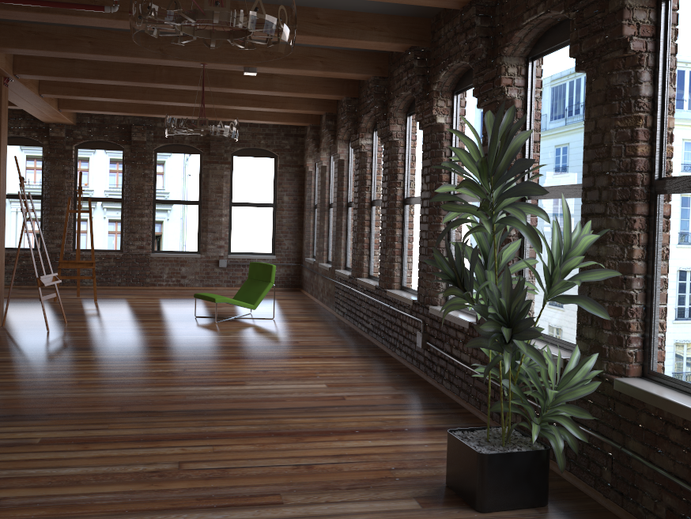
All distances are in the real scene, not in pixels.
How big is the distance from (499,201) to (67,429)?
3275 mm

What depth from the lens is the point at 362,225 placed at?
9439 millimetres

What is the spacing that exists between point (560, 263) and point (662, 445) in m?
0.96

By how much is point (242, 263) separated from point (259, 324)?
455 centimetres

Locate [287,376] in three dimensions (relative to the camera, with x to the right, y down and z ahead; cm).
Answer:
(-54, 108, 657)

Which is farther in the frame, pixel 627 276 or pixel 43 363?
pixel 43 363

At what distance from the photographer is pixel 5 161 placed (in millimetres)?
8728

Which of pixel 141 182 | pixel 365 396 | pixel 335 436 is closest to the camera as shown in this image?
pixel 335 436

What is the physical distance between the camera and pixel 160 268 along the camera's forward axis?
13688mm

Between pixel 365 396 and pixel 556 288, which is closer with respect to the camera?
pixel 556 288

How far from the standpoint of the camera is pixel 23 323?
910cm

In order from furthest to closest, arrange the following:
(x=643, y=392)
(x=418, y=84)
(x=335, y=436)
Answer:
(x=418, y=84)
(x=335, y=436)
(x=643, y=392)

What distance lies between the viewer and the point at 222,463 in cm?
423

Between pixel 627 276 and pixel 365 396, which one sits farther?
pixel 365 396

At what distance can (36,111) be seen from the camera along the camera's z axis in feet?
37.2

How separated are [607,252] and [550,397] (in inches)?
33.0

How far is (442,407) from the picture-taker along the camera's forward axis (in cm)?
563

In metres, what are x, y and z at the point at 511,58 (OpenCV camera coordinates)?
(1.20, -1.45, 5.03)

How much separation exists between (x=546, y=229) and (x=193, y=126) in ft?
13.2

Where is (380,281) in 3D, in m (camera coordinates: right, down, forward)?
(0.42, 0.26, 8.29)

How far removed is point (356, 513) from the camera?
3576 mm

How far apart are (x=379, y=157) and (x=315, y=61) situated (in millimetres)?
1832

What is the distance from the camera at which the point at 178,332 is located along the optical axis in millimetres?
8749
